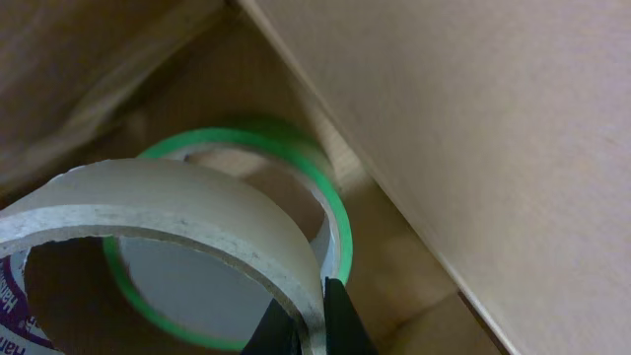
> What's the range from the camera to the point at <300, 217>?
16.7cm
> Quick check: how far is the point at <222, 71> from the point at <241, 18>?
2.4cm
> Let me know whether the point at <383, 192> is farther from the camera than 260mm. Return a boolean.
false
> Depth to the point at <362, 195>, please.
16.5cm
